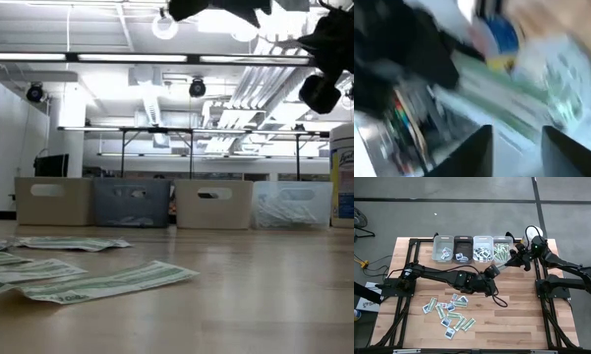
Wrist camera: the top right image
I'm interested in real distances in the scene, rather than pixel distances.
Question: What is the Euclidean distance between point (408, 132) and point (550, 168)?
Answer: roughly 385.4 centimeters

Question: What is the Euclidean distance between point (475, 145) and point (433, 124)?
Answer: roughly 360.6 centimeters

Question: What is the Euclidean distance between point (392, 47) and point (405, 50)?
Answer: roughly 1.0 centimeters

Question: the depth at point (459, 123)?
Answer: roughly 369.4 centimeters

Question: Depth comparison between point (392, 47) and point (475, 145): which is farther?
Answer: point (392, 47)

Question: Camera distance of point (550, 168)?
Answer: roughly 8.9 centimeters

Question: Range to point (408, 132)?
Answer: roughly 377.1 centimeters

